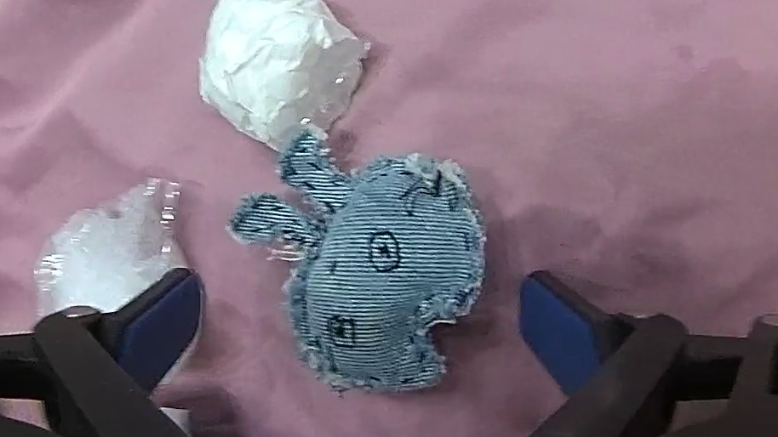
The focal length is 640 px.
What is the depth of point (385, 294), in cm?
14.0
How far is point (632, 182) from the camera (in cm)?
13.5
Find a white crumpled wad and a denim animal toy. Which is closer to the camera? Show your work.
White crumpled wad: at (279, 69), depth ≈ 16.2 cm
Denim animal toy: at (386, 273), depth ≈ 14.0 cm
Comparison: 14.0 < 16.2
Answer: denim animal toy
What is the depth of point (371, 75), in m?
0.172
